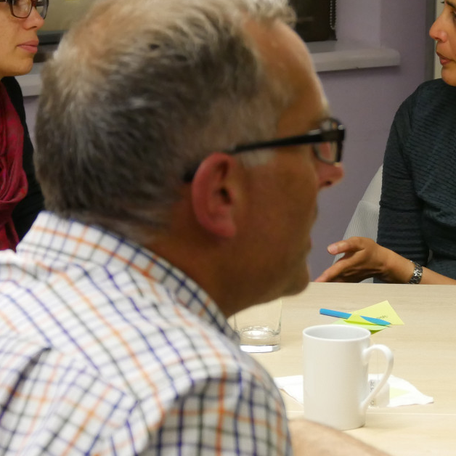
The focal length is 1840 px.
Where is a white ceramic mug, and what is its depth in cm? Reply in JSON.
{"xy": [340, 374], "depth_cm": 174.9}
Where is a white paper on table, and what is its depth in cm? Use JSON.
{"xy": [394, 386], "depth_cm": 186.6}
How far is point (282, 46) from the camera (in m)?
1.269
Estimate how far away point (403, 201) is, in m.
2.702
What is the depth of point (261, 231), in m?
1.274
